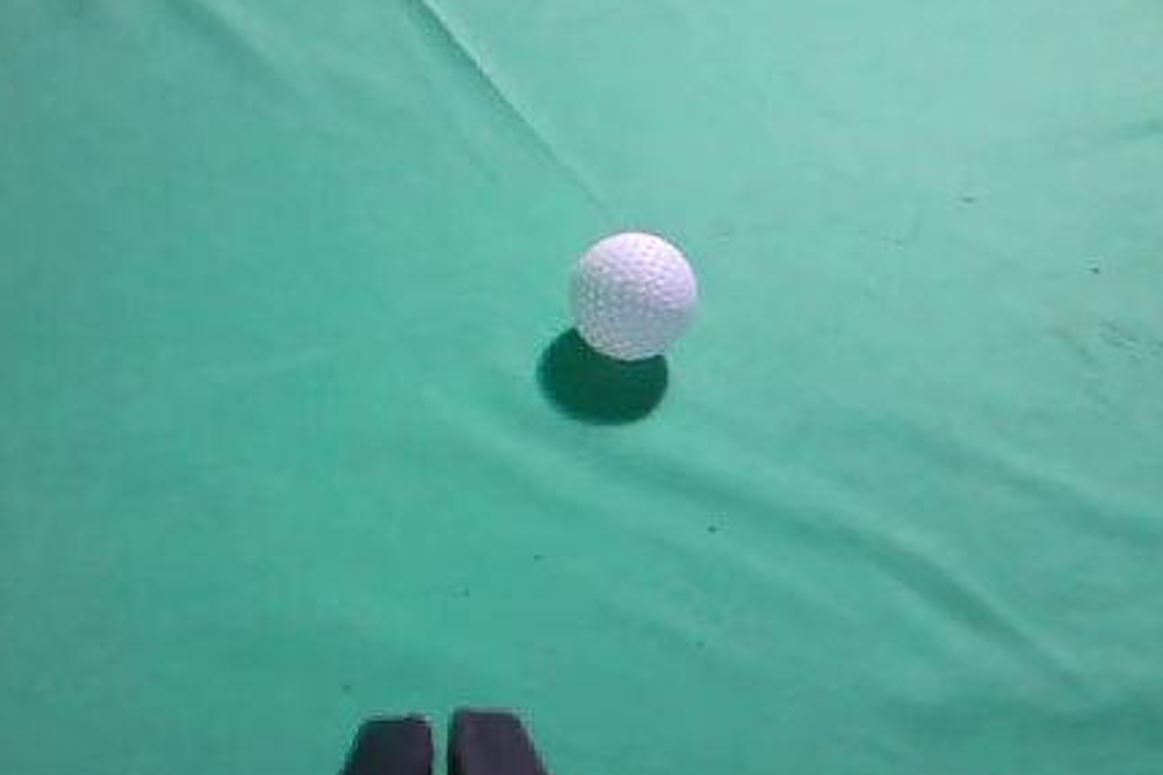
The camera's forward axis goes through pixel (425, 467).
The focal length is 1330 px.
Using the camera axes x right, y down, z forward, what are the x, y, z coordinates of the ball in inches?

(2.5, -2.1, 16.0)

